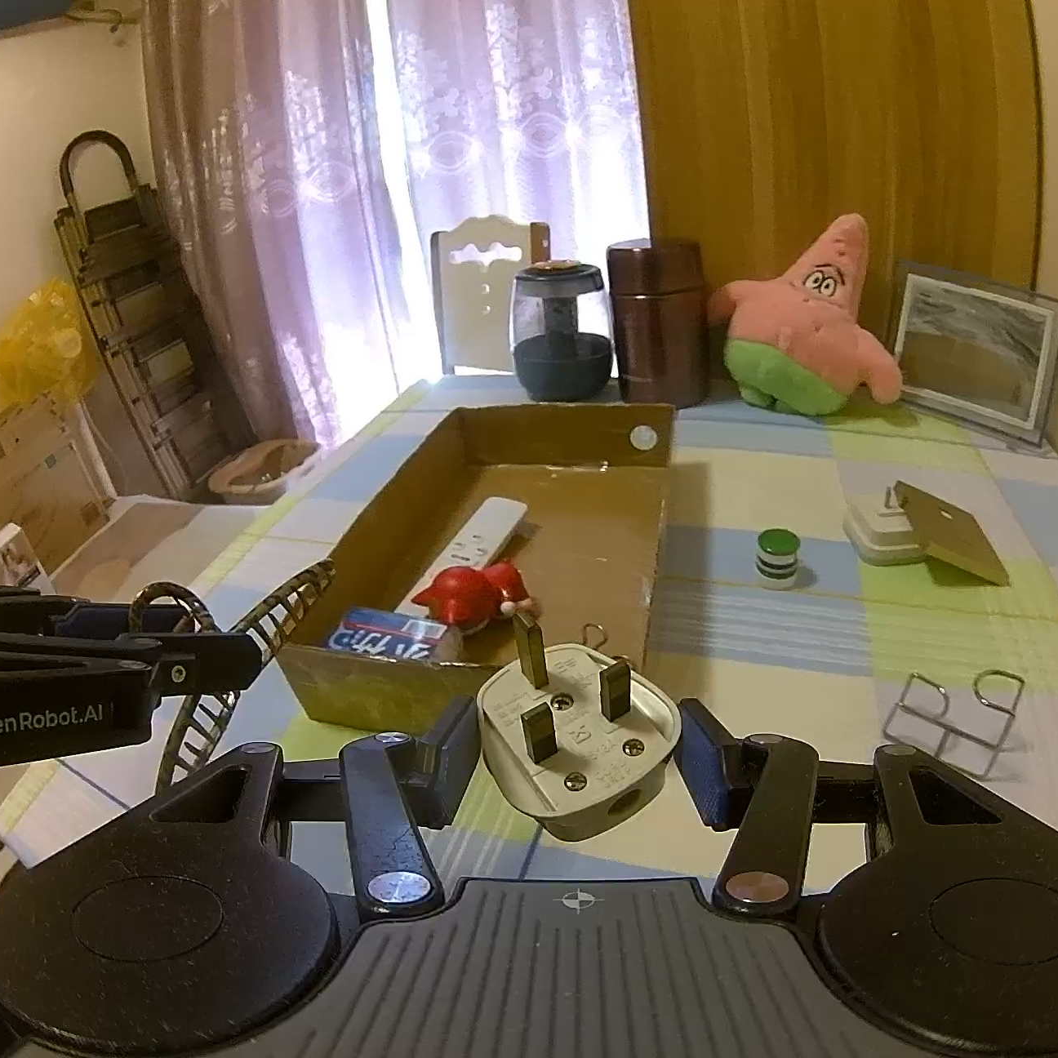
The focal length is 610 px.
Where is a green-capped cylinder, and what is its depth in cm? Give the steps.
Location: (777, 557)
Edges: (775, 589), (779, 528)
Span in the image = sqrt((779 - 775)^2 + (589 - 528)^2) = 61 px
True span: about 4.4 cm
Distance from the camera = focal length * true span / span in the image = 610 * 4.4 / 61 = 44.0 cm
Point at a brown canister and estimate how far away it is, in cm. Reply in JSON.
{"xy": [655, 310], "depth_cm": 63.1}
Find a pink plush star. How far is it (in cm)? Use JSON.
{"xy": [811, 335], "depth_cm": 57.2}
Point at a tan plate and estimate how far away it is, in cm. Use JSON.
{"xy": [923, 527], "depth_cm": 39.6}
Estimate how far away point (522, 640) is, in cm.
13.8
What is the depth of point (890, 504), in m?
0.424
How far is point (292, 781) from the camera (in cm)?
8.3
